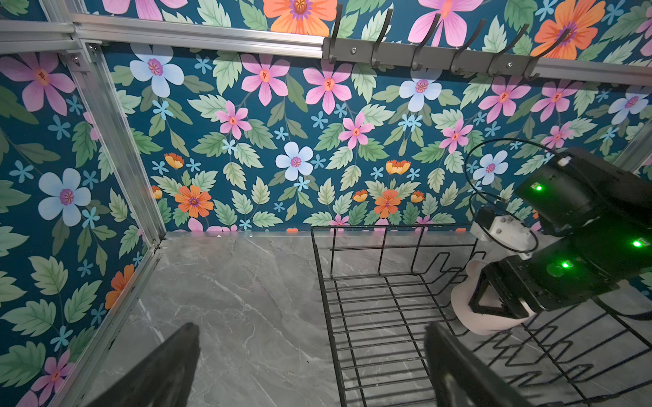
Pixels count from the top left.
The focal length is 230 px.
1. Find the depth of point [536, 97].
Its depth is about 49.5 centimetres.
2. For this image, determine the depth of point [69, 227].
Estimated at 37.9 centimetres.
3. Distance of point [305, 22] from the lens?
Roughly 38.8 centimetres.
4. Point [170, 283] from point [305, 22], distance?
52.5 centimetres
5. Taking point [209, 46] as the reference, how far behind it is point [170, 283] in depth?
Around 8.7 centimetres, I think.
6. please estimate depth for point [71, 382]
Estimated at 36.4 centimetres.
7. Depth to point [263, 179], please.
The camera is 54.5 centimetres from point [263, 179].
